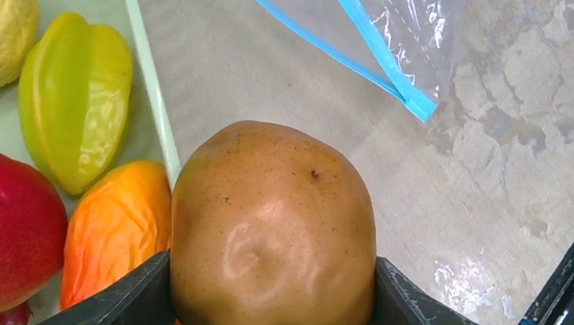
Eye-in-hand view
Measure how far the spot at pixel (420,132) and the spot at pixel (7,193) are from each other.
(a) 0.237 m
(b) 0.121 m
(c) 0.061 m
(a)
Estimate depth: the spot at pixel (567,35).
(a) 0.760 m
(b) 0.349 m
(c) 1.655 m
(b)
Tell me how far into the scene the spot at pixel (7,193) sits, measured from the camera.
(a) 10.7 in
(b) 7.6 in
(b)
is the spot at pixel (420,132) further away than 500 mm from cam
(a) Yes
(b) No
(b)
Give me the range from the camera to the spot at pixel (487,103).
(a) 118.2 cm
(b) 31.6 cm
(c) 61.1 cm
(b)
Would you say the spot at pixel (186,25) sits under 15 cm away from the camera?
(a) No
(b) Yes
(a)
